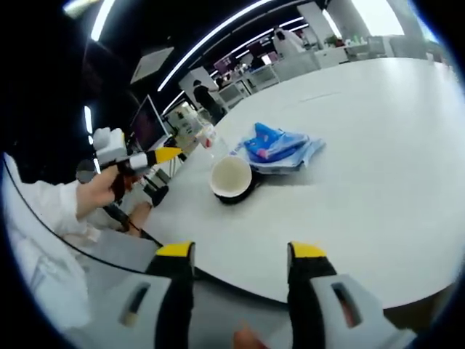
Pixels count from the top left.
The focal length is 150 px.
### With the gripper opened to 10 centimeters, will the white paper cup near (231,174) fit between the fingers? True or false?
true

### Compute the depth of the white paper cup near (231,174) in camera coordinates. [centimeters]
27.7 centimeters

